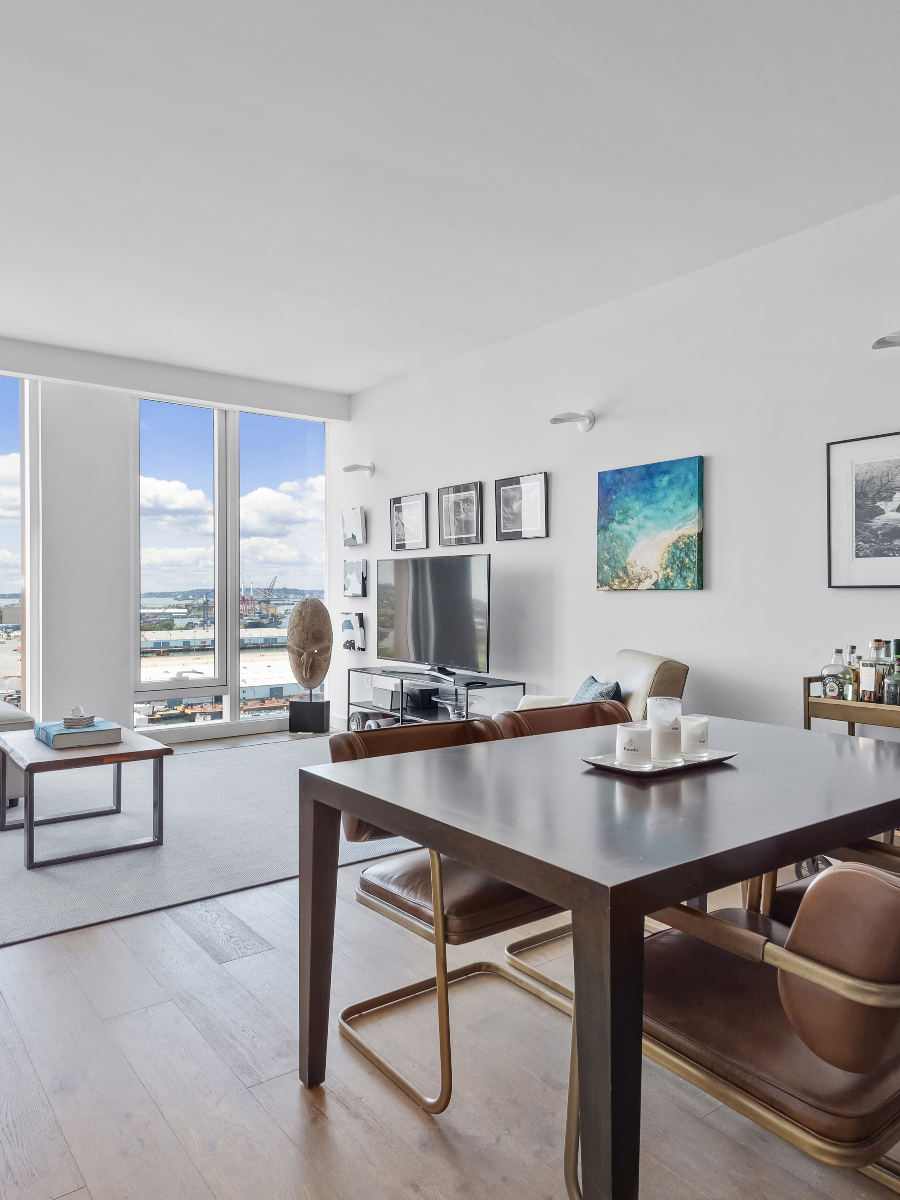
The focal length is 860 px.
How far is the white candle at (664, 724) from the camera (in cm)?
186.0
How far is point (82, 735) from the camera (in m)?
3.641
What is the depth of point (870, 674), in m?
3.062
